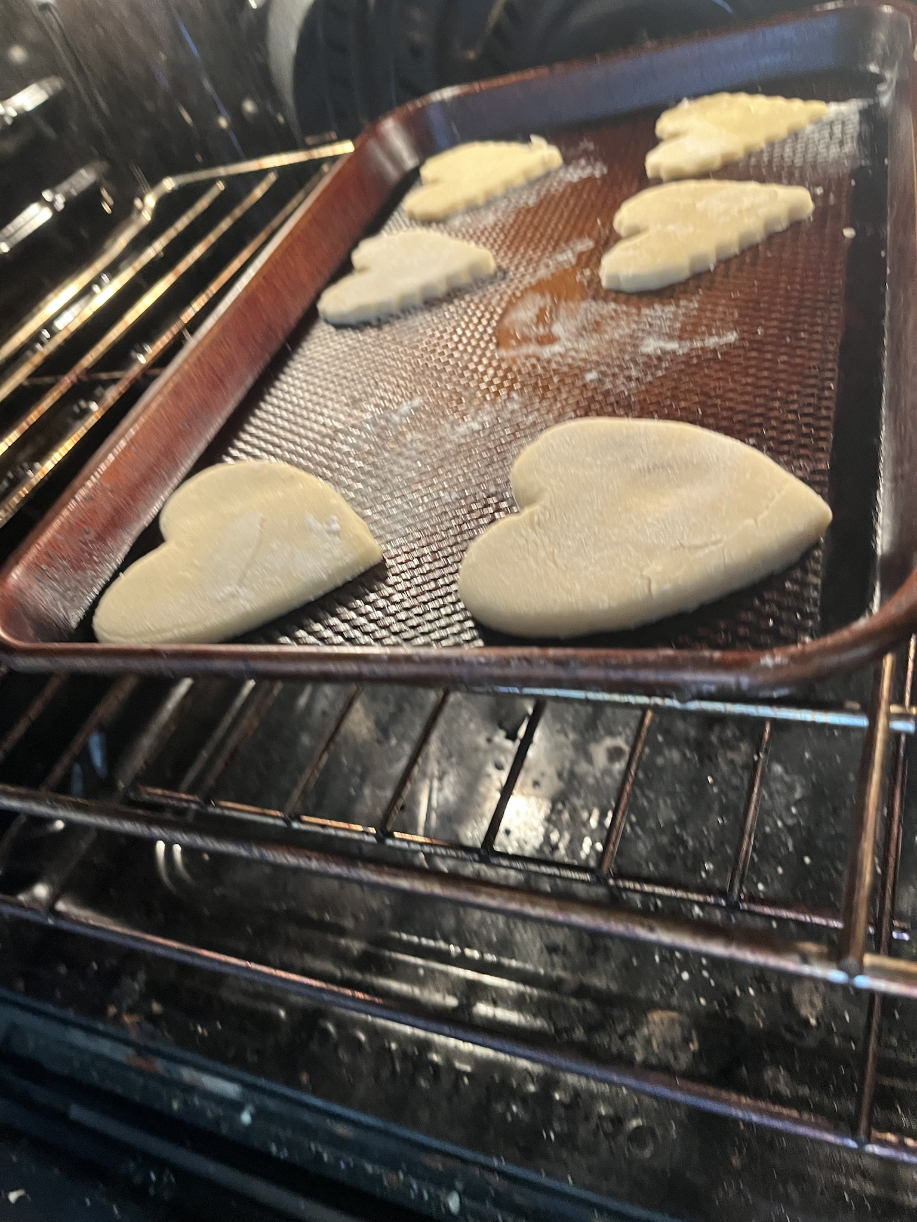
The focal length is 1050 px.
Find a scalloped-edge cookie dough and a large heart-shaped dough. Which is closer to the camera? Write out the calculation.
Scalloped-edge cookie dough: at (695, 230), depth ≈ 41.6 cm
Large heart-shaped dough: at (634, 529), depth ≈ 30.8 cm
Compare the depths: 30.8 < 41.6
Answer: large heart-shaped dough
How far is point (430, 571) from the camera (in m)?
0.348
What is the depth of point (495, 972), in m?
0.368
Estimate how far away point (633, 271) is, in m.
0.409
